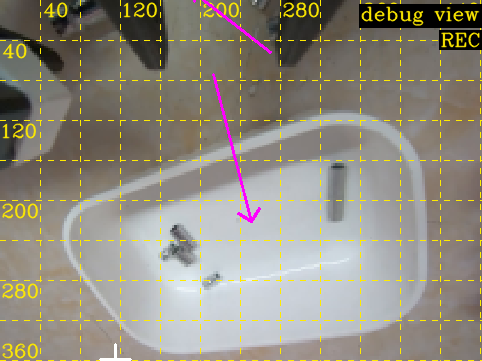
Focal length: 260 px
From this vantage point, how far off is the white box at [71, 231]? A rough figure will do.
20 centimetres
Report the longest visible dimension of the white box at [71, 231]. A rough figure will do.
24 centimetres
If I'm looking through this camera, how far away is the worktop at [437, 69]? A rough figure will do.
17 centimetres
